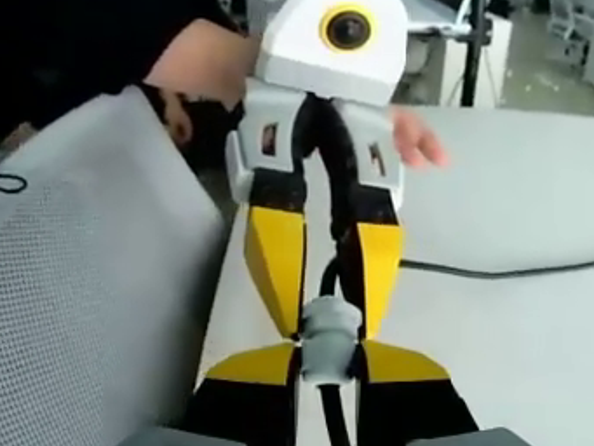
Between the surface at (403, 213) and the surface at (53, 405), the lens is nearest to the surface at (53, 405).
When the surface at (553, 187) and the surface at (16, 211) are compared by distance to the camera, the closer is the surface at (16, 211).
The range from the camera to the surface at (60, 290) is 213 mm.
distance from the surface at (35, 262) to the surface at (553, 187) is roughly 556 mm
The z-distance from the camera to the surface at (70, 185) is 239 mm.
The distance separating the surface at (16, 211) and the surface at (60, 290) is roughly 60 mm.
